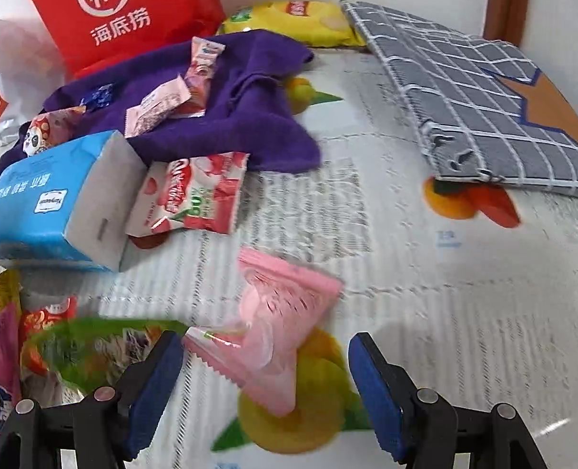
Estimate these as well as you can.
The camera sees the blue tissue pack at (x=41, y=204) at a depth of 13.1 cm.
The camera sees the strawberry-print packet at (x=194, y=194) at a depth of 16.8 cm.
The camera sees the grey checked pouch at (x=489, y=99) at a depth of 21.5 cm.
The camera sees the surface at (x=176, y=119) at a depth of 24.5 cm.
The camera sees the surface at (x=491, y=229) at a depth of 16.1 cm.
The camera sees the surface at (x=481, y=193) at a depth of 17.6 cm.
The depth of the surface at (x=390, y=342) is 13.3 cm.
